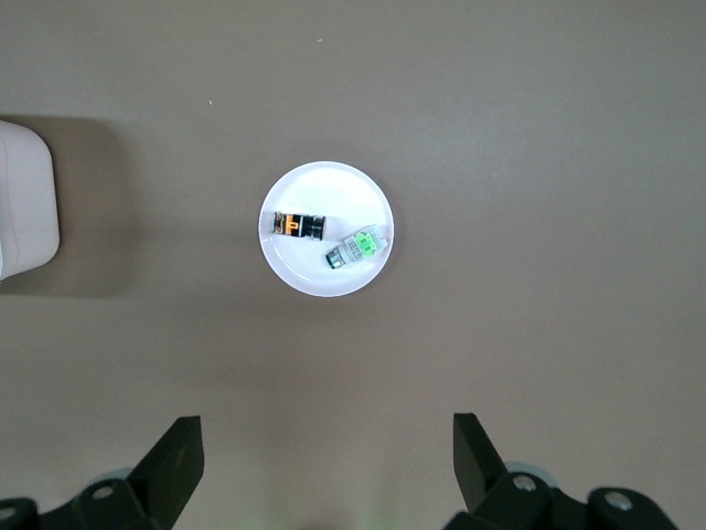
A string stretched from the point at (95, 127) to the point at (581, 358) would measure 76.2 centimetres.
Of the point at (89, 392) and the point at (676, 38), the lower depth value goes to the point at (676, 38).
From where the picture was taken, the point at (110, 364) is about 65.4 centimetres away.
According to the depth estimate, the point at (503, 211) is 58.2 centimetres from the camera.
